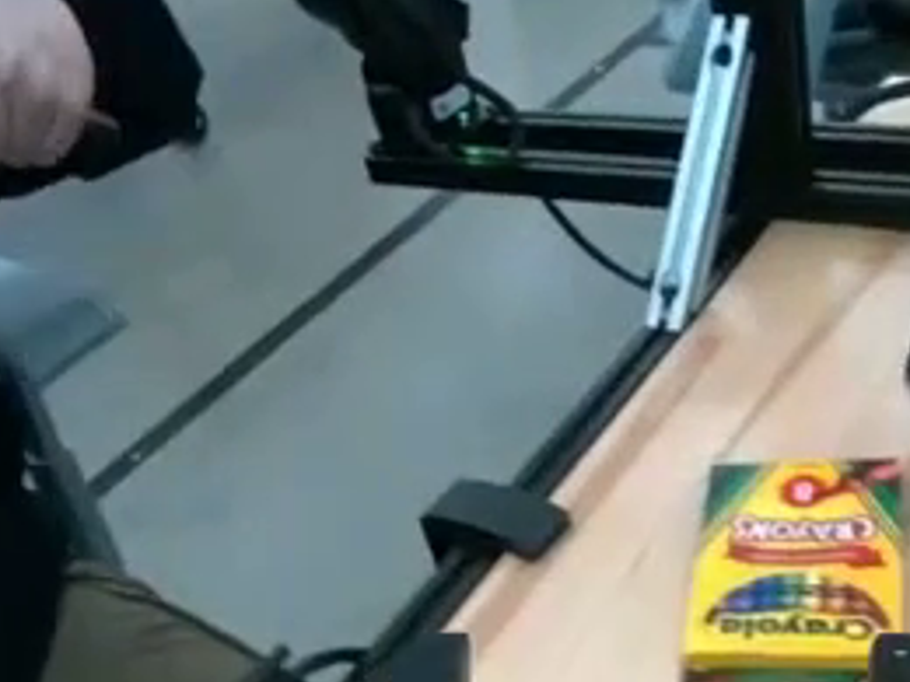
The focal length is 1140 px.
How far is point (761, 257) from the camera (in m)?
0.58
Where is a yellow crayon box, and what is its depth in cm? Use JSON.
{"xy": [796, 564], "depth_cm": 39.5}
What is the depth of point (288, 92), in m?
3.46
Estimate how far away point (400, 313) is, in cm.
230.4
